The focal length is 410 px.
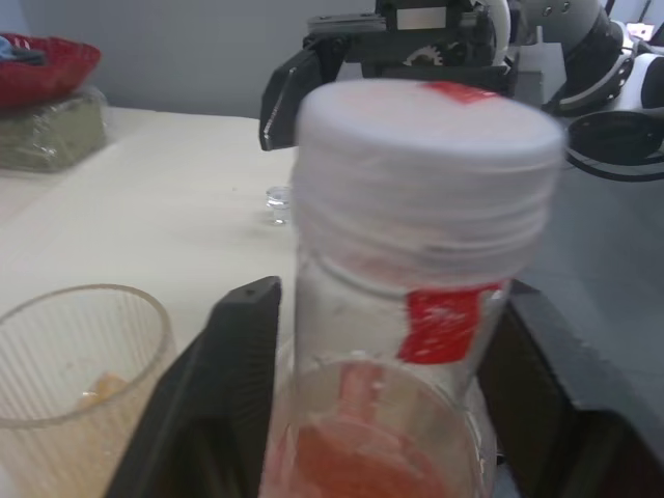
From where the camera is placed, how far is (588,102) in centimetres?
28.5

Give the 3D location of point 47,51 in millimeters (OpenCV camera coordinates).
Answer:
(-360, -251, 511)

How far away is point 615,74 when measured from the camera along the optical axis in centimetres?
27.3

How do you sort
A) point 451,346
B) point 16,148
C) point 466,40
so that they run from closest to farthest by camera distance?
point 451,346
point 466,40
point 16,148

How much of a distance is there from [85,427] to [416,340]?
118 millimetres

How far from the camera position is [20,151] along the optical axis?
0.407 m

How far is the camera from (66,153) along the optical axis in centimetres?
43.1

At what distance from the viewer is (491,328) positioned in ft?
0.225

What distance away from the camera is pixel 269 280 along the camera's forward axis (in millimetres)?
89

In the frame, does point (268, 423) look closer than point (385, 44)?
Yes

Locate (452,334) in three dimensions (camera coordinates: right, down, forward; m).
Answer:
(0.018, 0.013, 0.061)

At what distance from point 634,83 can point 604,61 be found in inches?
0.95

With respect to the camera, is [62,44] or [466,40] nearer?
[466,40]

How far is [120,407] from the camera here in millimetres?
132

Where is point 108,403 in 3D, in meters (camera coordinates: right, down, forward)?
(-0.071, 0.049, 0.130)

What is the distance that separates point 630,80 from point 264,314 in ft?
1.031

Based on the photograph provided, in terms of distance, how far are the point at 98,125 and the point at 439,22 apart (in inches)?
18.36

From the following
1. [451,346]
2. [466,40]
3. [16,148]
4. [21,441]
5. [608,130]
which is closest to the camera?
[451,346]

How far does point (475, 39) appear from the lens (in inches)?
6.17

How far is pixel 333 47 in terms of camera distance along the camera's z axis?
16.4 cm

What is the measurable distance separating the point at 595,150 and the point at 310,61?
0.212 metres

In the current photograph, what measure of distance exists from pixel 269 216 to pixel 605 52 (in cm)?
29.6

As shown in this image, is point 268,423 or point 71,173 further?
point 71,173
